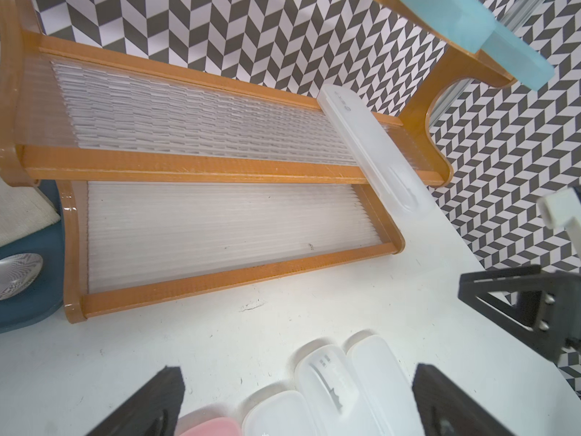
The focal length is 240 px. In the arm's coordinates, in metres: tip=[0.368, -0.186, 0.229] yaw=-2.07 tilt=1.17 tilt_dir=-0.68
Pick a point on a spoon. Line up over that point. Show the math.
Spoon: pixel (9, 274)
Spot straight below the gripper: (207, 410)
Error right in the image ≈ -0.201 m
Error up in the image ≈ 0.092 m
Image right, in the arm's axes = (cos(yaw), sin(yaw)) = (cos(-2.07), sin(-2.07)) = (-0.479, -0.878)
Image up, in the arm's axes = (-sin(yaw), cos(yaw)) = (0.878, -0.479)
Move = error right * image right + error up * image up = -0.201 * (-0.479, -0.878) + 0.092 * (0.878, -0.479) = (0.177, 0.132) m
Goal = tip + move = (0.368, -0.186) + (0.177, 0.132) = (0.545, -0.054) m
Length of the move = sqrt(0.177^2 + 0.132^2) = 0.221 m
Lined up before moving (within 0.02 m)? 0.221 >= 0.02, so no
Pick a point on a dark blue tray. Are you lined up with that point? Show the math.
Dark blue tray: pixel (41, 303)
Spot straight below the gripper: (207, 410)
Error right in the image ≈ -0.173 m
Error up in the image ≈ 0.075 m
Image right, in the arm's axes = (cos(yaw), sin(yaw)) = (cos(-2.07), sin(-2.07)) = (-0.479, -0.878)
Image up, in the arm's axes = (-sin(yaw), cos(yaw)) = (0.878, -0.479)
Move = error right * image right + error up * image up = -0.173 * (-0.479, -0.878) + 0.075 * (0.878, -0.479) = (0.149, 0.116) m
Goal = tip + move = (0.368, -0.186) + (0.149, 0.116) = (0.517, -0.070) m
Length of the move = sqrt(0.149^2 + 0.116^2) = 0.189 m
Lined up (within 0.02 m)? 0.189 >= 0.02, so no
